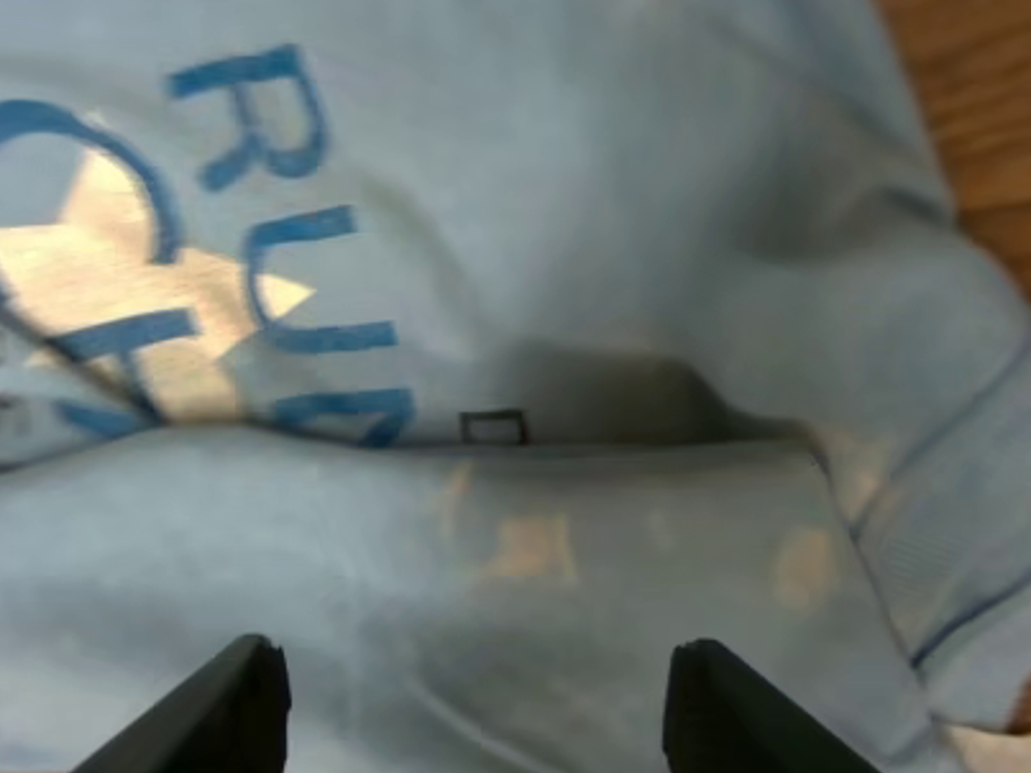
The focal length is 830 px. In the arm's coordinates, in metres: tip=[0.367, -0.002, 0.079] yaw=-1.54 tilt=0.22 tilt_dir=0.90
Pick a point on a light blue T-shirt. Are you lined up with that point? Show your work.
Light blue T-shirt: at (443, 206)
Where the gripper would land: (544, 424)
Gap right in the image ≈ -0.023 m
Gap up in the image ≈ 0.046 m
Image right, in the arm's axes = (cos(yaw), sin(yaw)) = (cos(-1.54), sin(-1.54)) = (0.031, -1.000)
Image up, in the arm's axes = (-sin(yaw), cos(yaw)) = (1.000, 0.031)
Move = gap right × image right + gap up × image up = -0.023 × (0.031, -1.000) + 0.046 × (1.000, 0.031) = (0.045, 0.024) m
New position = tip + move = (0.367, -0.002) + (0.045, 0.024) = (0.412, 0.022) m
Distance to move = √(0.045² + 0.024²) = 0.051 m
Lined up (within 0.02 m)? 0.051 ≥ 0.02, so no
